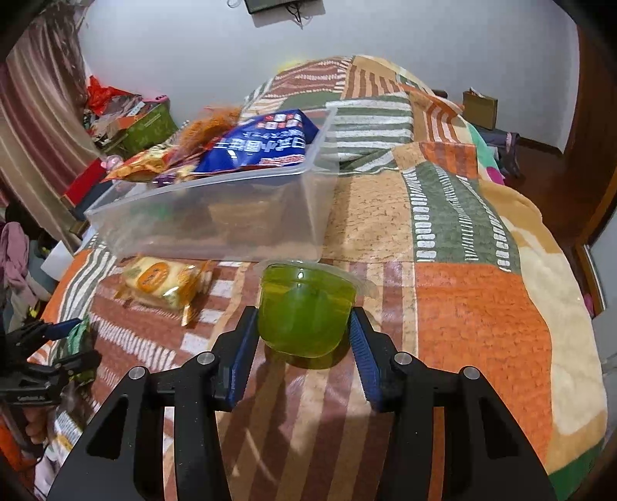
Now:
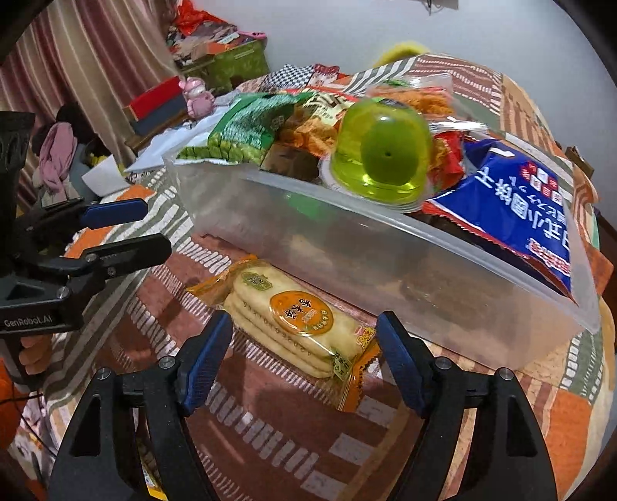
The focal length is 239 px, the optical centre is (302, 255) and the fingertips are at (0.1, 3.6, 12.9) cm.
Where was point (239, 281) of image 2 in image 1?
[127, 276]
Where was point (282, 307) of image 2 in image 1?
[142, 280]
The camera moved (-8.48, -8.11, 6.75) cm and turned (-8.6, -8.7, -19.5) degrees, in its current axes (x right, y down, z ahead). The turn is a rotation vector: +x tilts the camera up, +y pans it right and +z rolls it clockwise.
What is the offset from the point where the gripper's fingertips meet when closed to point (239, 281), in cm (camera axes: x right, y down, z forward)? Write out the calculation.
Same point in image 1: (127, 276)
Lens distortion: too large to triangulate
Depth ~ 12.5 cm
Right of the camera = (x - centre x) * depth / focal length = (239 - 302) * 12.5 / 239 = -3.3 cm
Down from the camera = (y - centre y) * depth / focal length = (281 - 255) * 12.5 / 239 = 1.4 cm
From the fingertips = (right, down, depth) - fingertips = (-3.3, 1.4, 12.5) - (0.1, 3.6, 12.9) = (-3.4, -2.2, -0.4) cm
Would the fingertips close on that exact spot? no
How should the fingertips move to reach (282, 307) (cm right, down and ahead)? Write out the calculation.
Same point in image 1: (142, 280)
Lens distortion: too large to triangulate
Depth ~ 11.2 cm
Right of the camera = (x - centre x) * depth / focal length = (282 - 302) * 11.2 / 239 = -0.9 cm
Down from the camera = (y - centre y) * depth / focal length = (307 - 255) * 11.2 / 239 = 2.4 cm
From the fingertips = (right, down, depth) - fingertips = (-0.9, 2.4, 11.2) - (0.1, 3.6, 12.9) = (-1.0, -1.2, -1.7) cm
Would the fingertips close on that exact spot? maybe
